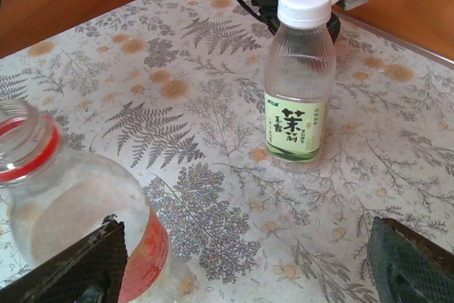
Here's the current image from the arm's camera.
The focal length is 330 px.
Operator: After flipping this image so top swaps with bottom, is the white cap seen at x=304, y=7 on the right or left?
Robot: right
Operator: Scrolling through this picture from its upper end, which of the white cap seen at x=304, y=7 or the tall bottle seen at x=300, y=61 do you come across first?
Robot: the white cap
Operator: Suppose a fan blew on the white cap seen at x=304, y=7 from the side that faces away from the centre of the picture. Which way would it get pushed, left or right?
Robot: left
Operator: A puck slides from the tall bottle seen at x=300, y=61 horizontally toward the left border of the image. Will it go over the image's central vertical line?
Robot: yes
